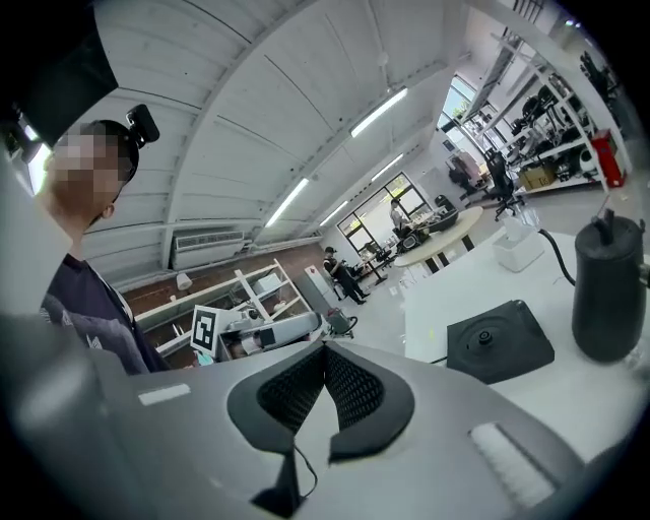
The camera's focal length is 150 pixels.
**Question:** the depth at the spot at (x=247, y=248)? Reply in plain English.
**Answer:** The spot at (x=247, y=248) lies at roughly 10.3 feet from the camera.

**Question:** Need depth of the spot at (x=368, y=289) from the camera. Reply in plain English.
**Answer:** The distance from the camera to the spot at (x=368, y=289) is 13.6 feet.

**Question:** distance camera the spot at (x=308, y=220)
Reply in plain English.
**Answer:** The spot at (x=308, y=220) appears at a camera distance of 15.0 feet.

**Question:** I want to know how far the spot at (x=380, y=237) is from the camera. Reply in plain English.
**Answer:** The camera sees the spot at (x=380, y=237) at a depth of 16.6 feet.

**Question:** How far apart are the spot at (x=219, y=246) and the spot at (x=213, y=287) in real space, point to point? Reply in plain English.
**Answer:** The vector from the spot at (x=219, y=246) to the spot at (x=213, y=287) has a length of 2.6 feet.

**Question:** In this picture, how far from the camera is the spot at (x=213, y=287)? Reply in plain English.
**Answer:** The spot at (x=213, y=287) is at a depth of 6.4 feet.

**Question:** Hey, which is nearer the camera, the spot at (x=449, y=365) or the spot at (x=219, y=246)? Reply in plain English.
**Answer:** In the depth comparison of the spot at (x=449, y=365) and the spot at (x=219, y=246), the closer one is the spot at (x=449, y=365).

